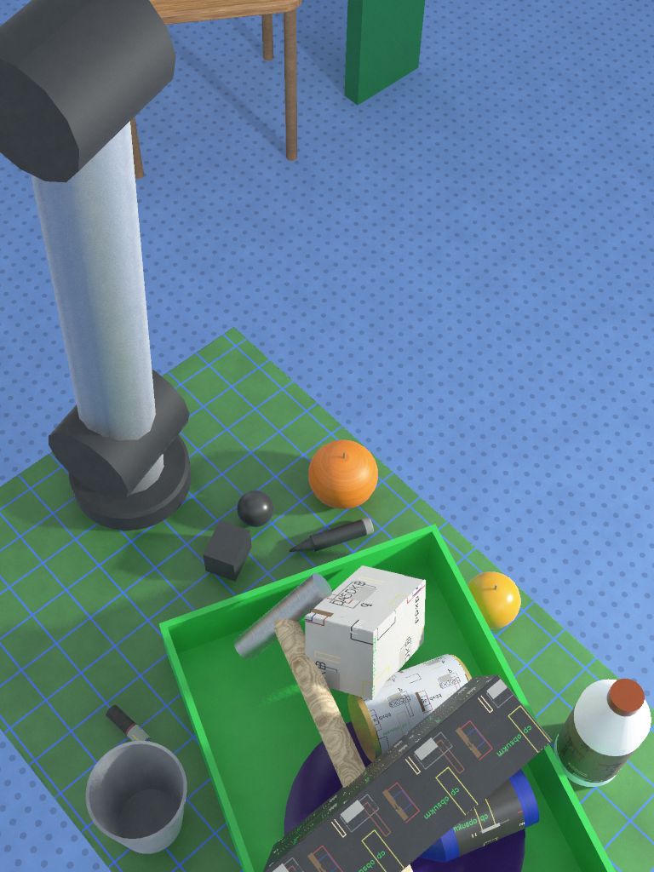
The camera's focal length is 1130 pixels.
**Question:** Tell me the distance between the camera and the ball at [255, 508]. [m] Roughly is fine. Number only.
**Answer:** 1.23

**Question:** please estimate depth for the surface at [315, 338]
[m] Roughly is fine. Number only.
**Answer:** 2.51

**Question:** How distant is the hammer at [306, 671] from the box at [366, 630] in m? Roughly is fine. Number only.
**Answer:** 0.08

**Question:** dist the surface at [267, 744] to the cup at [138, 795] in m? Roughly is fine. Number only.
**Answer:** 0.13

